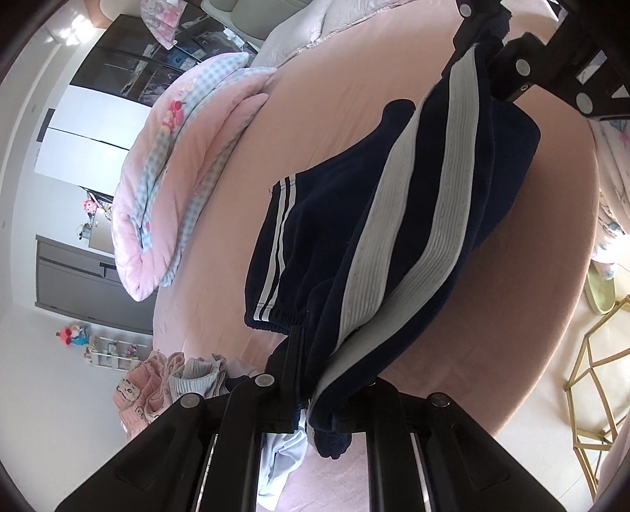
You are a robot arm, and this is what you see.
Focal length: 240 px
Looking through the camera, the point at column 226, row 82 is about 56.1 centimeters away.
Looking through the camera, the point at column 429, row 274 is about 6.3 centimeters away.
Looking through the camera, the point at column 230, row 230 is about 50.9 centimeters away.
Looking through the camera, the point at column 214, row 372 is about 19.9 centimeters away.
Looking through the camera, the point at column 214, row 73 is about 54.8 centimeters away.
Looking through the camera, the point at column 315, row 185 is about 27.6 centimeters away.
